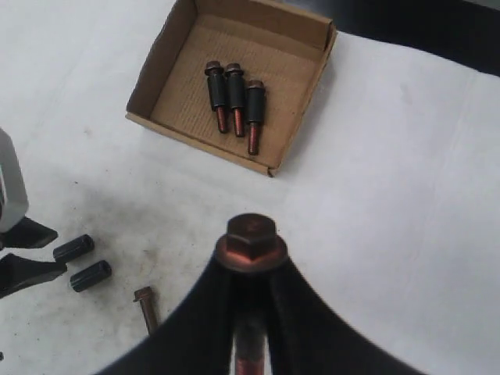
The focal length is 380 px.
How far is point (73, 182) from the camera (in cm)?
40.7
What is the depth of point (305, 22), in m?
0.37
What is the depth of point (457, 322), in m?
0.33
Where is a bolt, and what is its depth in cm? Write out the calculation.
Pixel: (214, 70)
Edge pixels: (212, 61), (222, 133)
Apparent span = √((222 - 212)² + (133 - 61)²) = 73 px
Real span ≈ 7.4 cm
Distance = focal length × real span / apparent span = 380 × 7.4 / 73 = 38.5 cm
